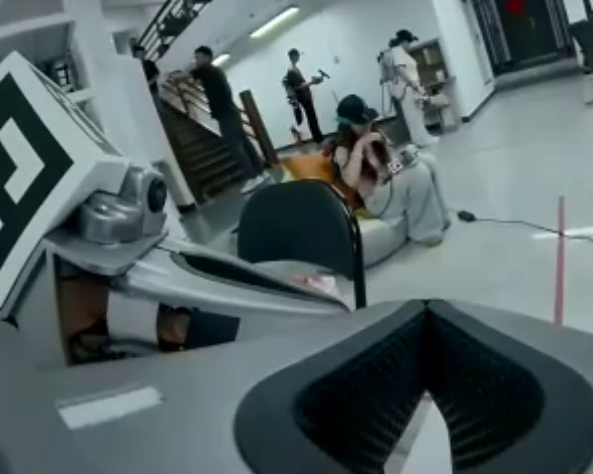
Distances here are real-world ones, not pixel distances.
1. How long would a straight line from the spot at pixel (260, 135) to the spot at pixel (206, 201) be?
I get 1.30 m.
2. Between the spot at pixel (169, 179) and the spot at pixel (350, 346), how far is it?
Just about 4.35 m.
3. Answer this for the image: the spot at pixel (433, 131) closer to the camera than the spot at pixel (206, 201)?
Yep.
